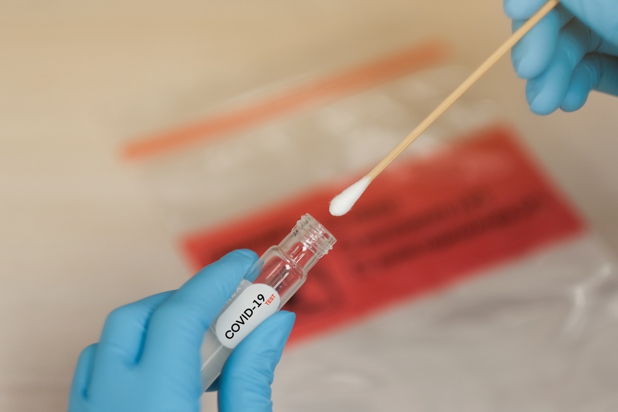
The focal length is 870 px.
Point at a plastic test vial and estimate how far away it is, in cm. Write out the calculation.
Location: (263, 292)
Endpoints: (201, 372), (319, 224)
Apparent span = √((319 - 201)² + (372 - 224)²) = 189 px
True span ≈ 6.2 cm
Distance from the camera = focal length · true span / apparent span = 870 · 6.2 / 189 = 28.5 cm
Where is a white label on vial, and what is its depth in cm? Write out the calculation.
Location: (246, 313)
Endpoints: (219, 340), (272, 288)
Apparent span = √((272 - 219)² + (340 - 288)²) = 74 px
True span ≈ 2.4 cm
Distance from the camera = focal length · true span / apparent span = 870 · 2.4 / 74 = 28.2 cm
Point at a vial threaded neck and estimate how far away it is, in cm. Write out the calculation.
Location: (313, 236)
Endpoints: (297, 221), (328, 250)
Apparent span = √((328 - 297)² + (250 - 221)²) = 42 px
True span ≈ 1.4 cm
Distance from the camera = focal length · true span / apparent span = 870 · 1.4 / 42 = 29.0 cm
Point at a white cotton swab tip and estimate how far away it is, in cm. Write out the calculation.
Location: (348, 198)
Endpoints: (330, 213), (368, 178)
Apparent span = √((368 - 330)² + (213 - 178)²) = 52 px
True span ≈ 1.7 cm
Distance from the camera = focal length · true span / apparent span = 870 · 1.7 / 52 = 28.4 cm
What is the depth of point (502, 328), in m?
0.35
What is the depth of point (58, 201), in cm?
37.1
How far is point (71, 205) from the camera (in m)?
0.37
